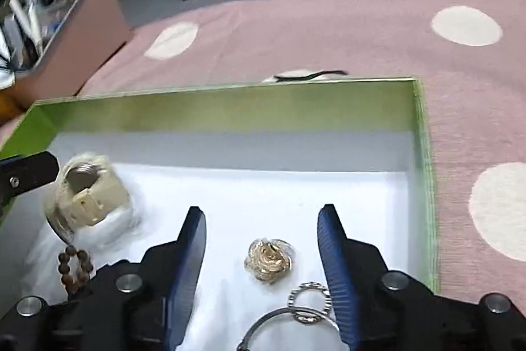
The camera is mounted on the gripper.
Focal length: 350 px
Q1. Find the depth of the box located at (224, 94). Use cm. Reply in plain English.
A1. The box located at (224, 94) is at a depth of 18.8 cm.

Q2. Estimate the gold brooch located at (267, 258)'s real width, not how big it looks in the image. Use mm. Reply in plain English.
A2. The width of the gold brooch located at (267, 258) is 25 mm.

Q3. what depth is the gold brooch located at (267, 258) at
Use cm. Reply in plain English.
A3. From where the picture was taken, the gold brooch located at (267, 258) is about 17.6 cm away.

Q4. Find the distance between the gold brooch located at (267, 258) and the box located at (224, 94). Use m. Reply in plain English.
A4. Measured in 3D, the distance from the gold brooch located at (267, 258) to the box located at (224, 94) is 0.091 m.

